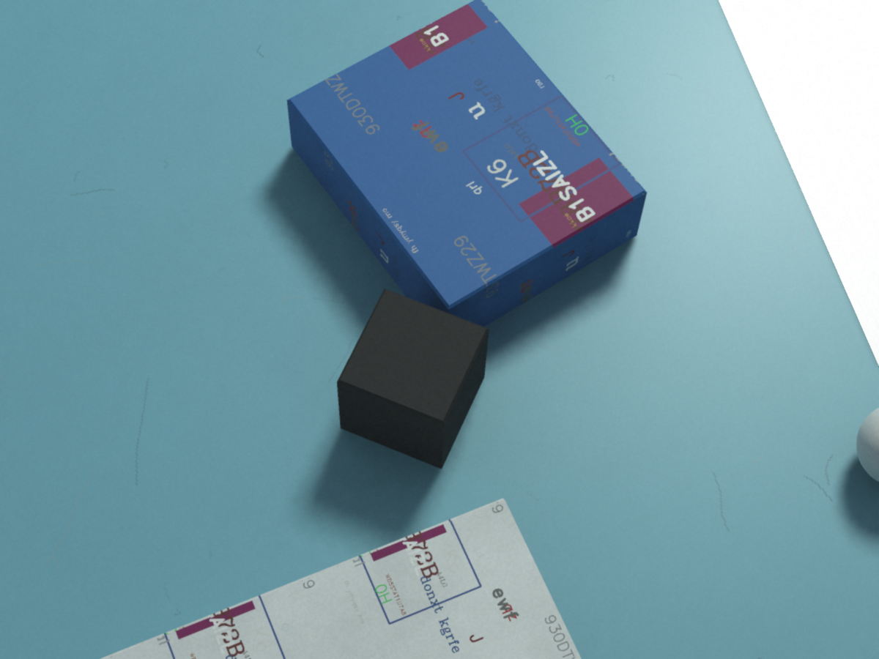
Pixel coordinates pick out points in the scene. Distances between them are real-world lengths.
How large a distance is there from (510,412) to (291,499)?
0.240 ft

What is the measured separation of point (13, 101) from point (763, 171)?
10.08 inches

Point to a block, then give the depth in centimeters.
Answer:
(412,378), 49.7 centimeters

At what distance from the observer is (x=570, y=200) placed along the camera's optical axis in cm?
53.3

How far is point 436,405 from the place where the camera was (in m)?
0.493

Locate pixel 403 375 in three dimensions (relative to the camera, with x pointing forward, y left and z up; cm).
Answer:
(49.7, 1.1, -1.3)

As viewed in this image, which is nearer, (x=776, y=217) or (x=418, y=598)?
(x=418, y=598)

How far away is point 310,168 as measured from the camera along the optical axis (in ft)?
1.860

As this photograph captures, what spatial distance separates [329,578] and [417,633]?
3.0cm

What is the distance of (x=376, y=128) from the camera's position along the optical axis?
1.787ft

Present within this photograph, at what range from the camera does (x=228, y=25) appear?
0.598 metres

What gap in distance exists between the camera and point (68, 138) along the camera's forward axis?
57.4cm

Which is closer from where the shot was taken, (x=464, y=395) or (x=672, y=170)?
(x=464, y=395)

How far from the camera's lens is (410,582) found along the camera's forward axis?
49.3 cm

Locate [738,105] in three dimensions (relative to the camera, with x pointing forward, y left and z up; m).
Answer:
(0.586, -0.103, 0.077)

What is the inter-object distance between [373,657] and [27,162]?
210 mm

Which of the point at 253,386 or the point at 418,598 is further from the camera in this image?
the point at 253,386

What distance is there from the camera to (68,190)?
0.565m
